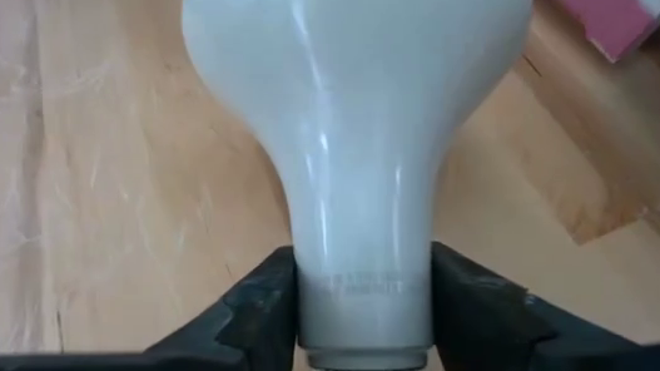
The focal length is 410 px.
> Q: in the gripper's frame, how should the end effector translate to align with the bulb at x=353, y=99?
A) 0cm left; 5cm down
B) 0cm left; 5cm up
B)
